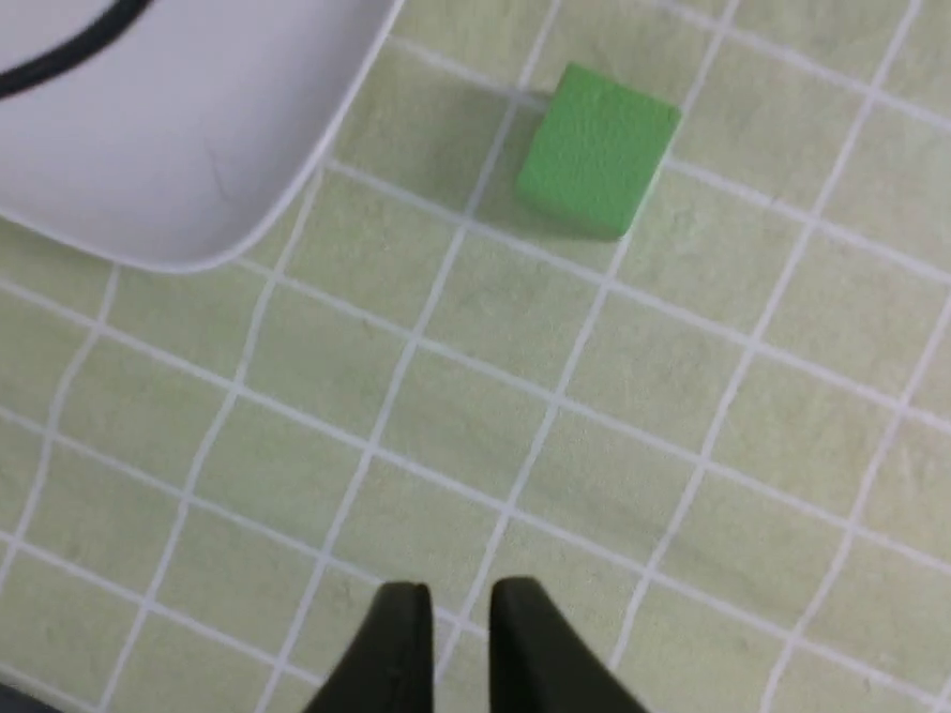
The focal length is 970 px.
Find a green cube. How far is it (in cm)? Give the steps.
Position in the image: (605, 132)
Edge pixels: (565, 218), (625, 88)
Size in the image = sqrt((625 - 565)^2 + (218 - 88)^2) = 143 px
Actual size: about 3.6 cm
Distance from the camera = focal length * actual size / size in the image = 970 * 3.6 / 143 = 24.4 cm
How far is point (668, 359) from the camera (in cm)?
29.2
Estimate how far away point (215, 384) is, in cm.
30.8
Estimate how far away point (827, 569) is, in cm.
29.2
